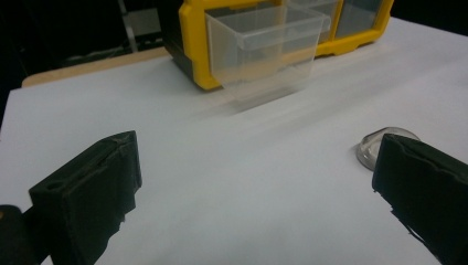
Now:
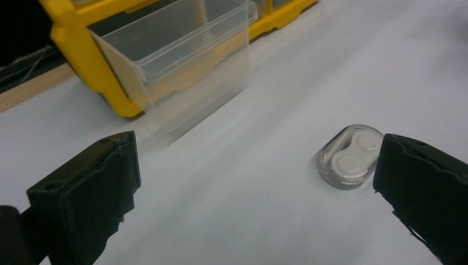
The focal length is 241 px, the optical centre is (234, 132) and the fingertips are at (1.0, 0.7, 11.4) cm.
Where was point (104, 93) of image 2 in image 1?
[195, 62]
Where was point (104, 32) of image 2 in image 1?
[215, 16]
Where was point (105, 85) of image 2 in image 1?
[199, 56]
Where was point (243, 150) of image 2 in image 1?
[294, 130]
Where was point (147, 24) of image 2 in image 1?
[242, 19]
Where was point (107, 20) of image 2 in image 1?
[216, 10]
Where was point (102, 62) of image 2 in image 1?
[204, 38]
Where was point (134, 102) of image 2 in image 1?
[213, 77]
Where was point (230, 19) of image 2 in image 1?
[310, 23]
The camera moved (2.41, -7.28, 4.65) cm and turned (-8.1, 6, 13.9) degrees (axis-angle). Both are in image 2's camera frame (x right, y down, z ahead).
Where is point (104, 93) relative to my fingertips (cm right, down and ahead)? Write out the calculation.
Match in image 1: (195, 62)
Lens distortion: small
Corrected for the turn = (195, 62) rotated by (8.1, -6, -13.9) degrees = (145, 37)
Disparity in y = 37 − 93 = -56 px
Pixels from centre = 37 − 132 = -95 px
Depth = (focal length × move down − pixels from centre × move ahead) ÷ disparity = (241 × (-7.28) − (-95) × 4.65) ÷ (-56) = (-1754.48 − (-441.75)) ÷ (-56) = -1312.73 ÷ (-56) = 23.4 cm
Right of the camera = (x − centre x) × depth ÷ focal length = (104 − 234) × 23.4 ÷ 241 = -12.6 cm
Down from the camera = (y − centre y) × depth ÷ focal length = (93 − 132) × 23.4 ÷ 241 = -3.8 cm
From the fingertips = (right, down, depth) − fingertips = (-12.6, -3.8, 23.4) − (1.0, 0.7, 11.4) = (-13.6, -4.5, 12.0) cm
Would closing now pinch that exact spot? no
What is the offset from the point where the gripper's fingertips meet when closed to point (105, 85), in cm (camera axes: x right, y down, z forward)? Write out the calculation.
Match in image 1: (199, 56)
Lens distortion: small
Corrected for the turn = (199, 56) rotated by (8.1, -6, -13.9) degrees = (147, 29)
Disparity in y = 29 − 85 = -56 px
Pixels from centre = 29 − 132 = -103 px
Depth = (focal length × move down − pixels from centre × move ahead) ÷ disparity = (241 × (-7.28) − (-103) × 4.65) ÷ (-56) = (-1754.48 − (-478.95)) ÷ (-56) = -1275.53 ÷ (-56) = 22.8 cm
Right of the camera ≈ -12.4 cm
Down from the camera ≈ -4.5 cm
From the fingertips = (right, down, depth) − fingertips = (-12.4, -4.5, 22.8) − (1.0, 0.7, 11.4) = (-13.4, -5.2, 11.4) cm
Would closing now pinch that exact spot? no
